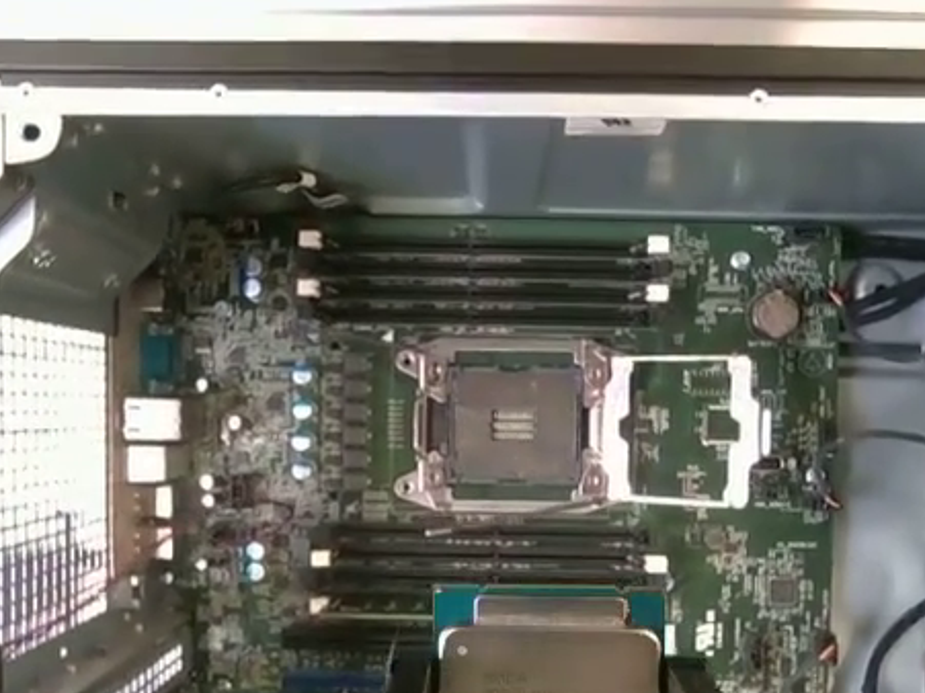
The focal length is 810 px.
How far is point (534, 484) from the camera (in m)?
0.358
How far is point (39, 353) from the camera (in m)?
0.275
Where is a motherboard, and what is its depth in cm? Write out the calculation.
Position in the image: (439, 398)
Edges: (196, 485), (832, 493)
Size in the image = sqrt((832 - 196)**2 + (493 - 485)**2) = 636 px
Actual size ~ 27.9 cm
Depth = focal length * actual size / size in the image = 810 * 27.9 / 636 = 35.5 cm
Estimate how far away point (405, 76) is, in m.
0.208
